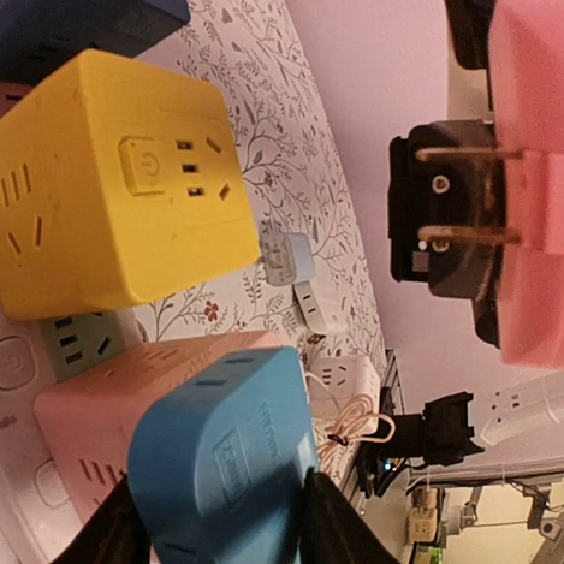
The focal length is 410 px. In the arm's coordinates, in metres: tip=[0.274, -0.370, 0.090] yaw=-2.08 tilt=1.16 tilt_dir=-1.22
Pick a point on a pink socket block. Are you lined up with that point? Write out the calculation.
Pink socket block: at (88, 415)
Spot straight below the gripper: (224, 490)
Error right in the picture ≈ -0.021 m
Error up in the picture ≈ 0.018 m
Picture right, in the arm's axes = (cos(yaw), sin(yaw)) = (cos(-2.08), sin(-2.08)) = (-0.487, -0.873)
Picture up, in the arm's axes = (-sin(yaw), cos(yaw)) = (0.873, -0.487)
Move = error right × picture right + error up × picture up = -0.021 × (-0.487, -0.873) + 0.018 × (0.873, -0.487) = (0.026, 0.010) m
Goal = tip + move = (0.274, -0.370) + (0.026, 0.010) = (0.300, -0.360) m
Distance to move = √(0.026² + 0.010²) = 0.028 m
Lined up (within 0.02 m)? 0.028 ≥ 0.02, so no
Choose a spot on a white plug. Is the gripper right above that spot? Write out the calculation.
White plug: at (286, 251)
Spot straight below the gripper: (224, 490)
Error right in the picture ≈ 0.178 m
Error up in the picture ≈ 0.142 m
Picture right, in the arm's axes = (cos(yaw), sin(yaw)) = (cos(-2.08), sin(-2.08)) = (-0.487, -0.873)
Picture up, in the arm's axes = (-sin(yaw), cos(yaw)) = (0.873, -0.487)
Move = error right × picture right + error up × picture up = 0.178 × (-0.487, -0.873) + 0.142 × (0.873, -0.487) = (0.037, -0.225) m
Goal = tip + move = (0.274, -0.370) + (0.037, -0.225) = (0.311, -0.595) m
Distance to move = √(0.037² + (-0.225)²) = 0.228 m
Lined up (within 0.02 m)? 0.228 ≥ 0.02, so no
